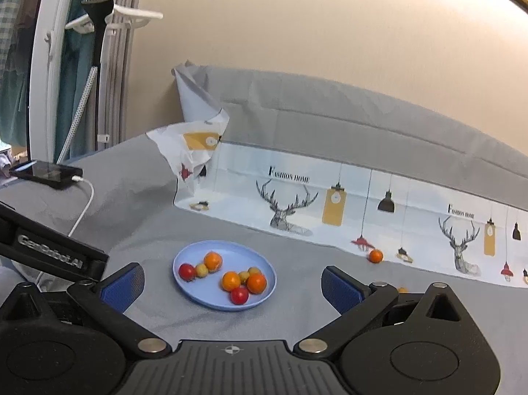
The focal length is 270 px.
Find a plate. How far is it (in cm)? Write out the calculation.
Pixel: (206, 292)
Endpoints: (172, 270), (276, 282)
Size in pixels = √((276 − 172)² + (282 − 270)²) = 105 px
True size ≈ 19.6 cm
Distance from the camera = focal length × true size / size in pixels = 270 × 19.6 / 105 = 50.4 cm
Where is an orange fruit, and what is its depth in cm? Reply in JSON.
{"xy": [230, 280], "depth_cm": 47.4}
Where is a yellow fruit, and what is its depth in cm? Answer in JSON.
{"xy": [202, 270], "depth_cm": 49.8}
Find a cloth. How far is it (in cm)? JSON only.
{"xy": [133, 221], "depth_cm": 57.1}
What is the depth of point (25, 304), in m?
0.069
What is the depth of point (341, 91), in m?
0.750
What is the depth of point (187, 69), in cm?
86.9
